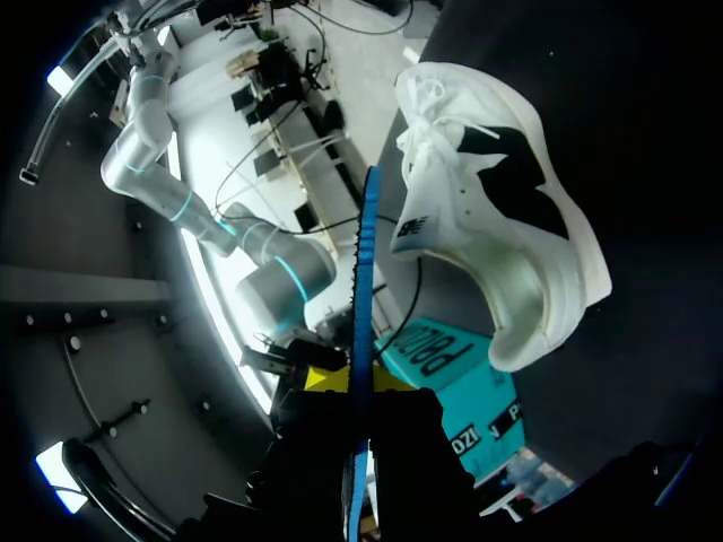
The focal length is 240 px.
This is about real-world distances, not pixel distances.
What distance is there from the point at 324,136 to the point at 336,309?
2.646m

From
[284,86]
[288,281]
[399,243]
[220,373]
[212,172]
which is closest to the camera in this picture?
[399,243]

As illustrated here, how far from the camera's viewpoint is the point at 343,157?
308.8cm

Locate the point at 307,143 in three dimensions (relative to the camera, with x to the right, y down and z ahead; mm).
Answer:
(-696, -1716, 2684)

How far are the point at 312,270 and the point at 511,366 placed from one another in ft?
1.062

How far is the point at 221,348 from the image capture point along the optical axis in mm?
2493

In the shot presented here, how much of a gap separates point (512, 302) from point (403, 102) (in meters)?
0.210

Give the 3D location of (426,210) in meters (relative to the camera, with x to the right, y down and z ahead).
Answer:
(0.042, -0.044, 0.149)

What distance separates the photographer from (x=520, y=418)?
32.6 cm

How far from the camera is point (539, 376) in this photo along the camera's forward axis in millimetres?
255

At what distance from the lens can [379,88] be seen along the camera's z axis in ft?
4.743

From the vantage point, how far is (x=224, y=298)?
301.3cm

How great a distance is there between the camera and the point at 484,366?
1.053ft

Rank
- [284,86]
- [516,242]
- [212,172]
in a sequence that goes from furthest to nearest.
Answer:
[212,172], [284,86], [516,242]

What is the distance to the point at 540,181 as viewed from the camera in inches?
4.68

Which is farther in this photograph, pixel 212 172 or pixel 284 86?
pixel 212 172

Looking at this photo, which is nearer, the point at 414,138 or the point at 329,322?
the point at 414,138

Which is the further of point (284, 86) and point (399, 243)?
point (284, 86)

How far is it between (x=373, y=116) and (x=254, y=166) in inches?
73.26

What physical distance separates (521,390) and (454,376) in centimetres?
14.0

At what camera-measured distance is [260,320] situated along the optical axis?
1.143ft

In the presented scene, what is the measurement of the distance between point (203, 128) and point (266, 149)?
153.1 cm

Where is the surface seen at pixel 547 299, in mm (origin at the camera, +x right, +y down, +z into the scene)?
(120, 15, 120)
